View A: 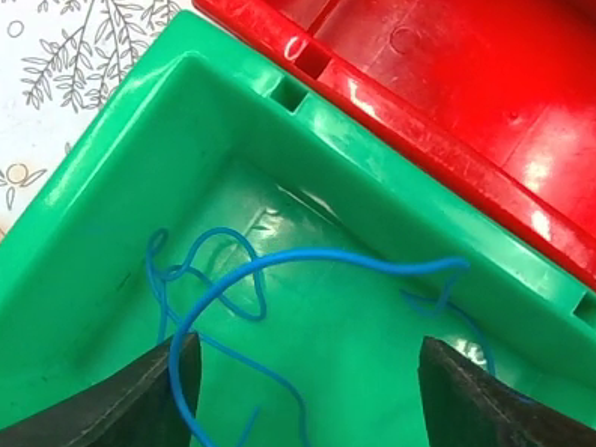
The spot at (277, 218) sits 21.8 cm from the camera.
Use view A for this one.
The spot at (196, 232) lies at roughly 21.7 cm from the camera.
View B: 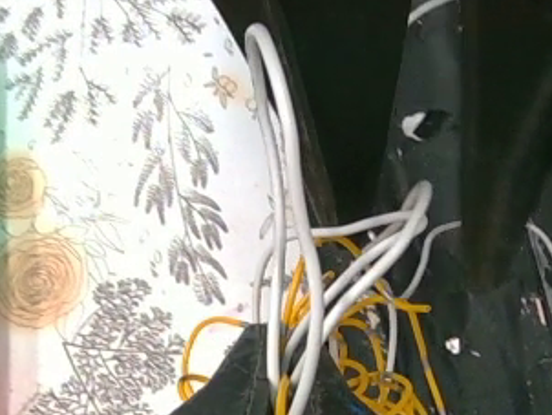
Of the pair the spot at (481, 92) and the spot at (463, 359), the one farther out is the spot at (463, 359).
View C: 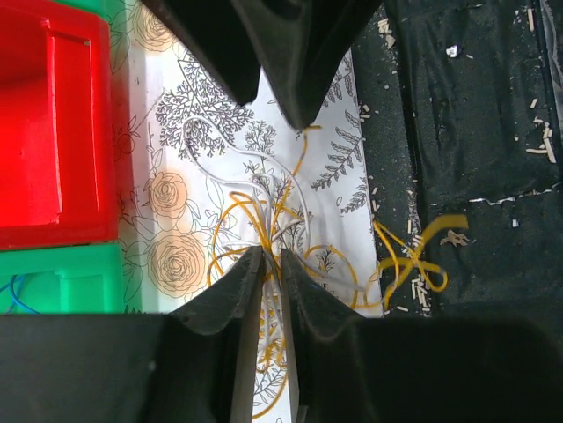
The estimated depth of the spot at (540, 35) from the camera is 16.1 cm.
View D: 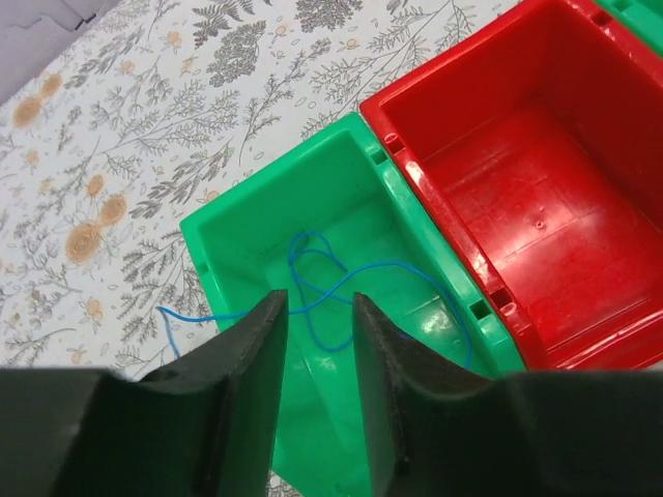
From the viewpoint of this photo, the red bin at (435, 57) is 21.6 cm away.
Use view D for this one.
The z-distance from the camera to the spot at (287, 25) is 35.8 cm.
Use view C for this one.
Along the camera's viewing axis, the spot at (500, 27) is 16.5 cm out.
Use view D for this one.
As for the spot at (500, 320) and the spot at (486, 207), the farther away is the spot at (486, 207).
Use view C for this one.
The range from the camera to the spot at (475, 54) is 16.9 cm.
